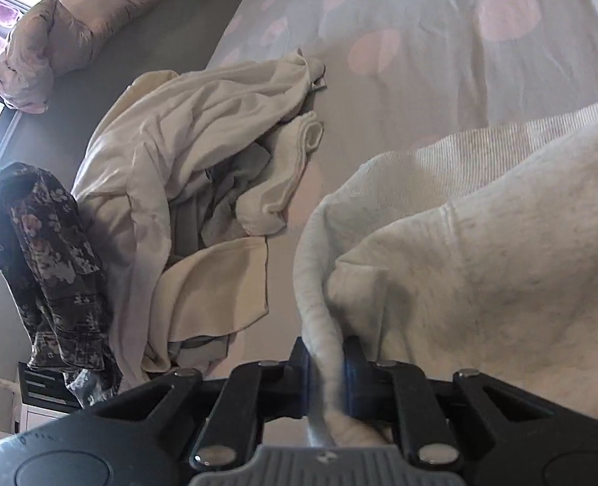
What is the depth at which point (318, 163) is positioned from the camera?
0.375 meters

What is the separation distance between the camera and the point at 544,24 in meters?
0.236

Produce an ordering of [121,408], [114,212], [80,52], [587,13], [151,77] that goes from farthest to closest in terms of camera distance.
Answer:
[80,52], [151,77], [114,212], [587,13], [121,408]

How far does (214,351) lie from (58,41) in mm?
1266

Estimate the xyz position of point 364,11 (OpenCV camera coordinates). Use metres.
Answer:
(0.079, -0.304, 0.422)

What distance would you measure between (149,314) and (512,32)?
0.440 m

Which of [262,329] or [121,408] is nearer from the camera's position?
[121,408]

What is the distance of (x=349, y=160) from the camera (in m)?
0.346

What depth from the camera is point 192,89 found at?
1.381 feet

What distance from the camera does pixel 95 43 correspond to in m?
1.123

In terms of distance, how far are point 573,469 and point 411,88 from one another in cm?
34.0

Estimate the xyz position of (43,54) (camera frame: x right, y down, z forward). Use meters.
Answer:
(-0.852, -0.622, 0.915)

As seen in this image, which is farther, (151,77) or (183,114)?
(151,77)

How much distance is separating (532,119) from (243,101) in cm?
30.1

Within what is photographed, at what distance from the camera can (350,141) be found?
13.97 inches

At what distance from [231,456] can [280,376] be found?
0.126ft

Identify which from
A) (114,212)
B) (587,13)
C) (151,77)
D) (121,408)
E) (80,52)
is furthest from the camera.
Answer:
(80,52)

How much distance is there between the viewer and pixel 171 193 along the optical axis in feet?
1.260

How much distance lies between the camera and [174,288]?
354 millimetres

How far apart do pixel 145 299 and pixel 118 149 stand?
0.170m

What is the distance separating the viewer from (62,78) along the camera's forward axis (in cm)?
114.8

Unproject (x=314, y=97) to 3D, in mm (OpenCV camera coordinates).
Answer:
(16, -171, 421)

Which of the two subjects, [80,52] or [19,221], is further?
[80,52]
